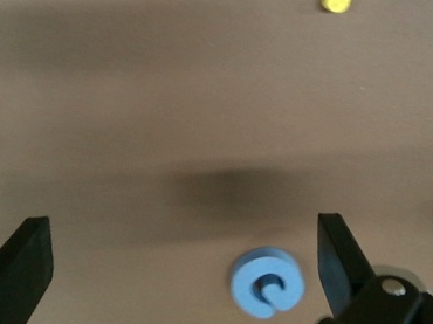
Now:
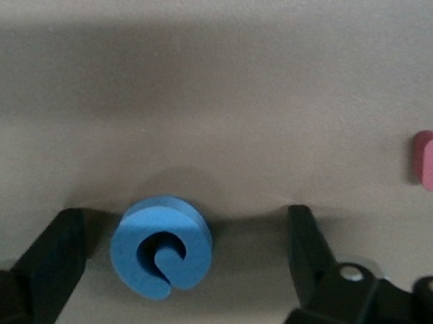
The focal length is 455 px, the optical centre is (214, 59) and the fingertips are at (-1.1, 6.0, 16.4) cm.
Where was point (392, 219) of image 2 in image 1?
[429, 259]
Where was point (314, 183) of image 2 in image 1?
[372, 234]
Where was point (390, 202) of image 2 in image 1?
[427, 248]
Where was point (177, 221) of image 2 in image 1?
[279, 266]
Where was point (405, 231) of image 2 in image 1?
out of view
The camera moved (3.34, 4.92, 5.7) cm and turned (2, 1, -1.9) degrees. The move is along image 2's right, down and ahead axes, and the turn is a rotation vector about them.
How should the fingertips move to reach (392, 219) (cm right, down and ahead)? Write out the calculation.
Same point in image 1: (429, 259)
Lens distortion: small
Without the rotation = (429, 259) rotated by (-2, -1, 1.9) degrees = (416, 284)
Shift in y = 284 - 219 = 65 px
Pixels from centre = 284 - 59 = 225 px
Depth = (focal length * move down - pixels from centre * move ahead) / shift = (455 * 4.92 - 225 * 5.7) / 65 = (2238.6 - 1282.5) / 65 = 956.1 / 65 = 14.7 cm
Right of the camera = (x - centre x) * depth / focal length = (392 - 214) * 14.7 / 455 = 5.8 cm
Down from the camera = (y - centre y) * depth / focal length = (219 - 59) * 14.7 / 455 = 5.2 cm
From the fingertips = (right, down, depth) - fingertips = (5.8, 5.2, 14.7) - (-1.1, 6.0, 16.4) = (6.9, -0.8, -1.7) cm
Is that point where the fingertips would close? no
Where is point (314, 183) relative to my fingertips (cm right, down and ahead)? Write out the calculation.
Same point in image 1: (372, 234)
Lens distortion: small
Without the rotation = (372, 234) rotated by (-2, -1, 1.9) degrees = (359, 256)
Shift in y = 256 - 183 = 73 px
Pixels from centre = 256 - 59 = 197 px
Depth = (focal length * move down - pixels from centre * move ahead) / shift = (455 * 4.92 - 197 * 5.7) / 73 = (2238.6 - 1122.9) / 73 = 1115.7 / 73 = 15.3 cm
Right of the camera = (x - centre x) * depth / focal length = (314 - 214) * 15.3 / 455 = 3.4 cm
Down from the camera = (y - centre y) * depth / focal length = (183 - 59) * 15.3 / 455 = 4.2 cm
From the fingertips = (right, down, depth) - fingertips = (3.4, 4.2, 15.3) - (-1.1, 6.0, 16.4) = (4.5, -1.8, -1.1) cm
Is that point where the fingertips would close? no
